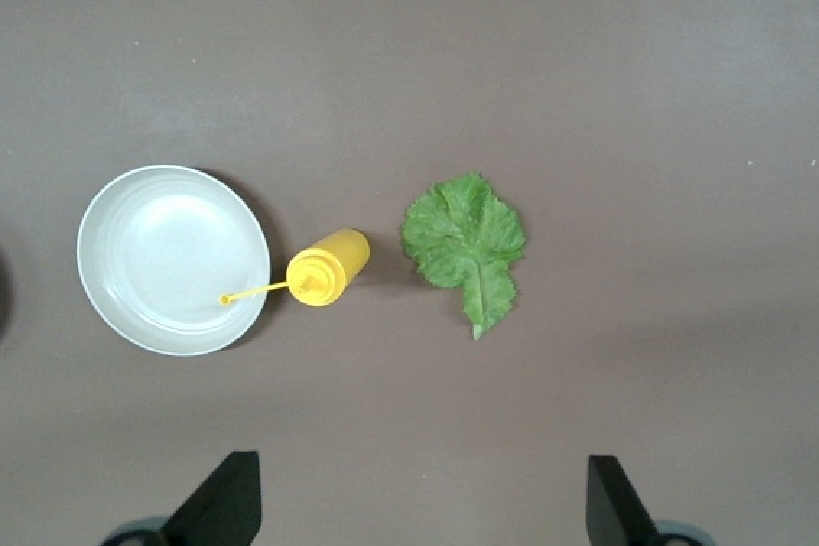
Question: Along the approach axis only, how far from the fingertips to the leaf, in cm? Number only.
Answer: 41.1

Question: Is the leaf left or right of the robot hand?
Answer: right

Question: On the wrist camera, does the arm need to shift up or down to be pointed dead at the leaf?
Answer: up

